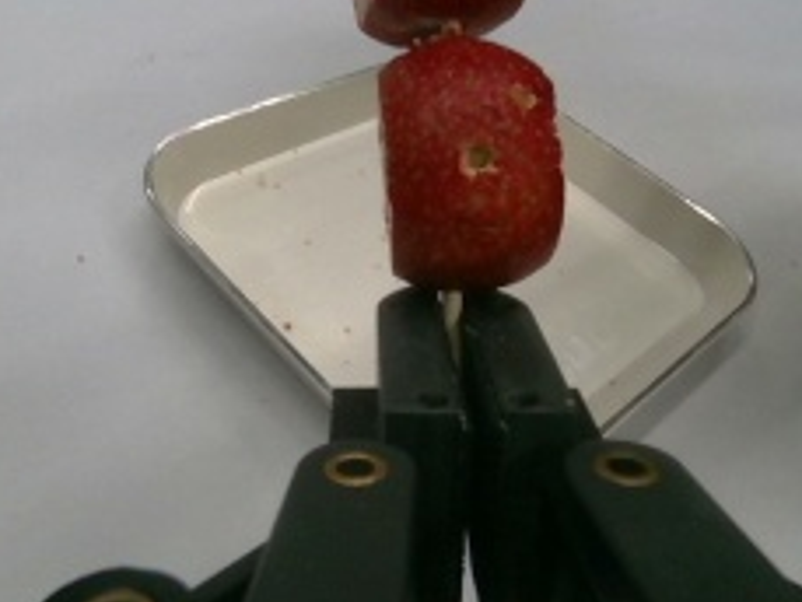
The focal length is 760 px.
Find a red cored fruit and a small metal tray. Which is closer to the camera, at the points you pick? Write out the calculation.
Red cored fruit: pixel (474, 152), depth ≈ 8.7 cm
Small metal tray: pixel (267, 176), depth ≈ 25.3 cm
Comparison: 8.7 < 25.3
Closer to the camera: red cored fruit
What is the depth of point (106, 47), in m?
0.294
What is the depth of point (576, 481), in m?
0.069
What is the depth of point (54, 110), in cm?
26.2
